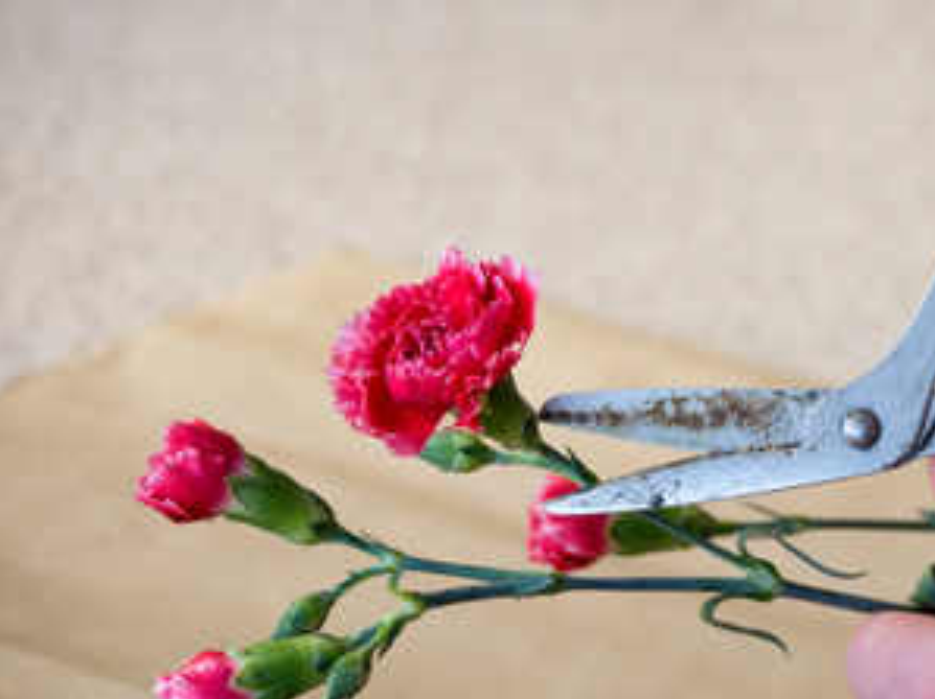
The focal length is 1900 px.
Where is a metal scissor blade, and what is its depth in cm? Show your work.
Pixel: (716, 481)
Edge pixels: (547, 506), (870, 462)
Apparent span = sqrt((870 - 547)**2 + (506 - 462)**2) = 326 px
Actual span ~ 6.4 cm
Distance = focal length * actual span / apparent span = 1900 * 6.4 / 326 = 37.3 cm
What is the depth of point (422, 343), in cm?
34.0
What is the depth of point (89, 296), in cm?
60.5
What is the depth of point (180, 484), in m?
0.338
